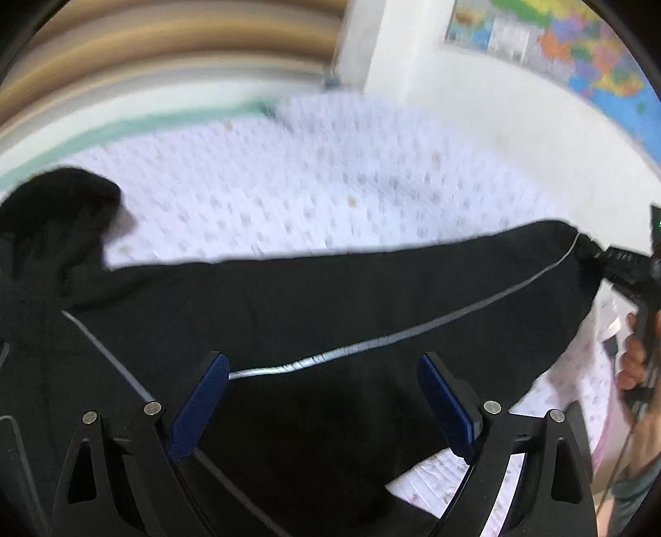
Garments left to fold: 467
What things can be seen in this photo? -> There is a black garment with pale piping, a white patterned bed cover, a colourful map on the wall, tan ribbed material at the top left, a hand holding a black device, and gripper fingers with blue pads.
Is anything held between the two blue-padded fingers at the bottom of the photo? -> No, the blue-padded fingers are open with nothing gripped between them.
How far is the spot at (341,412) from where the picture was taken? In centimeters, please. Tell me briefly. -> Around 17.0 centimeters.
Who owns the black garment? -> I can't tell who owns it from the photo.
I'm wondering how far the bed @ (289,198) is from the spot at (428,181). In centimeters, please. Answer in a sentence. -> The distance is about 24.4 centimeters.
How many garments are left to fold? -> There are 467 garments left to fold.
